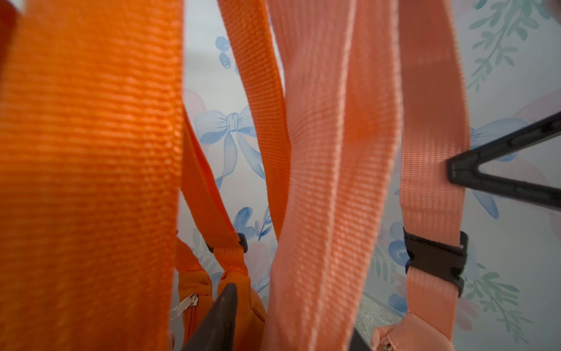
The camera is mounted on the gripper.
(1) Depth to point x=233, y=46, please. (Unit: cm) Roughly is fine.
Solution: Seen from the camera, point x=233, y=46 lies at a depth of 7 centimetres.
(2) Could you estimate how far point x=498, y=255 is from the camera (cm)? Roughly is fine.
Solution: Seen from the camera, point x=498, y=255 lies at a depth of 35 centimetres.
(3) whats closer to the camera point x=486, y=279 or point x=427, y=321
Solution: Of point x=486, y=279 and point x=427, y=321, the lower depth value goes to point x=427, y=321.
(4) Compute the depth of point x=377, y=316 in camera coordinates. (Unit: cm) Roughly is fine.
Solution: Point x=377, y=316 is at a depth of 44 centimetres.
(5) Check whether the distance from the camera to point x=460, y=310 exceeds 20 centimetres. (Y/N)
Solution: Y
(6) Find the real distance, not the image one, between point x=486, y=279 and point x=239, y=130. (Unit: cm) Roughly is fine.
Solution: The direct distance between point x=486, y=279 and point x=239, y=130 works out to 53 centimetres.
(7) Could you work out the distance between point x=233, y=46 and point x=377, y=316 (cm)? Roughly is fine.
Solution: Point x=233, y=46 and point x=377, y=316 sit about 55 centimetres from each other.
